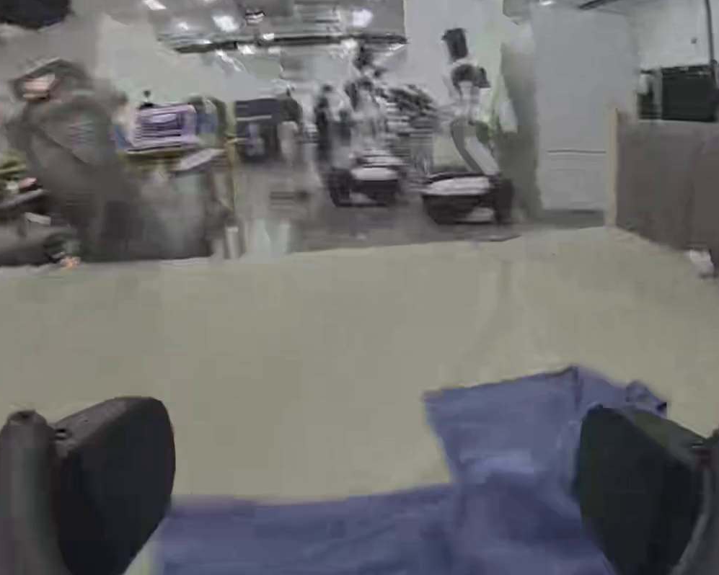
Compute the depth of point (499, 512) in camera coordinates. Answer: 32.7 centimetres
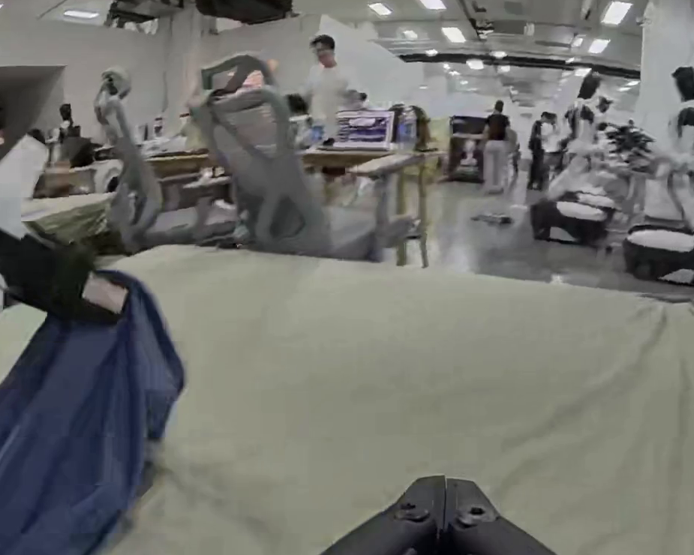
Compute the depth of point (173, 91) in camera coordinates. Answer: 714.8 centimetres
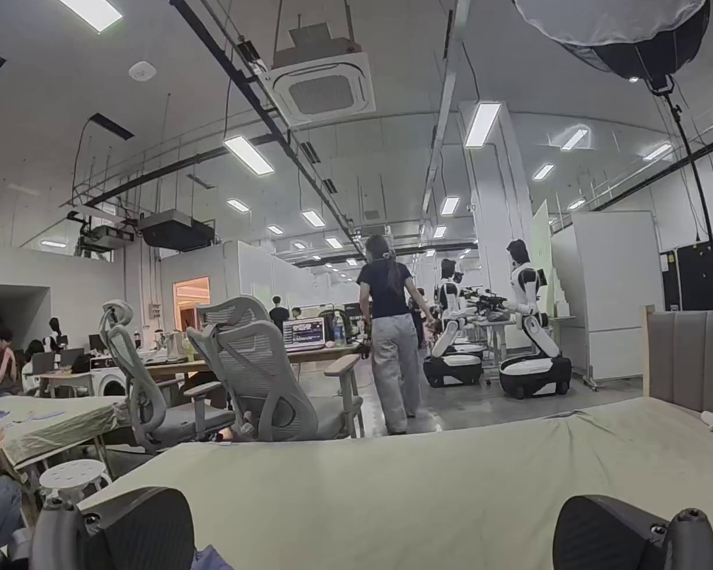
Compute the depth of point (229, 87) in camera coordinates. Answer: 469.1 centimetres
